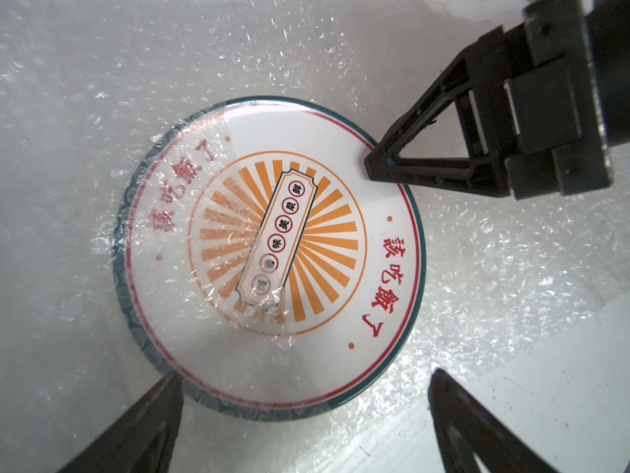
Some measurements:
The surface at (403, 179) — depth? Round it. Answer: 17 cm
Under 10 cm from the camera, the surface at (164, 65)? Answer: No
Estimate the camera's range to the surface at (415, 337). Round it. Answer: 18 cm
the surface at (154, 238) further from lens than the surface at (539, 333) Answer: No
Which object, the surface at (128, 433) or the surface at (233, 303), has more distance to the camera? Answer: The surface at (233, 303)
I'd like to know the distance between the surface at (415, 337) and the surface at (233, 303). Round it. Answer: 12 cm
